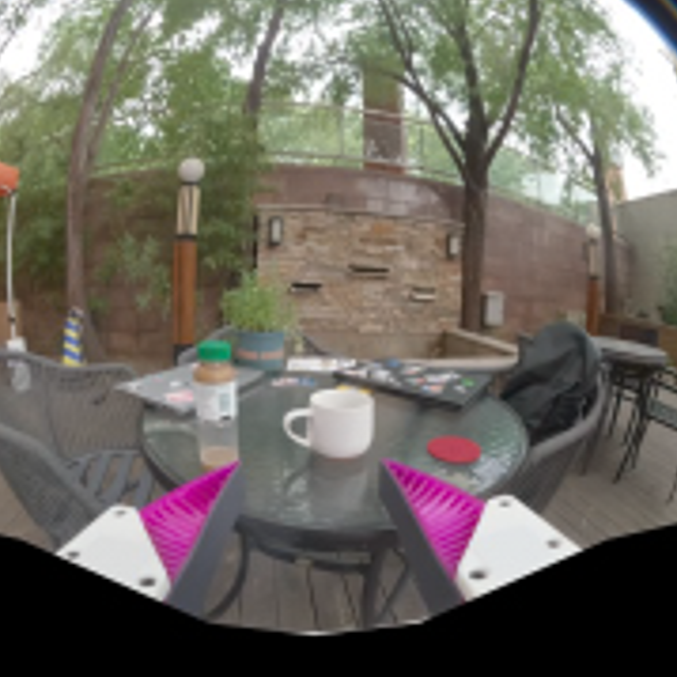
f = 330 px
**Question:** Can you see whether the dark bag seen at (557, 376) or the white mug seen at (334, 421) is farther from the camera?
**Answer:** dark bag

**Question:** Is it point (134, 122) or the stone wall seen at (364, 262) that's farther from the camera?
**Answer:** stone wall seen at (364, 262)

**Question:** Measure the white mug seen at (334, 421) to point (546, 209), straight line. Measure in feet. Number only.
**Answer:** 19.0

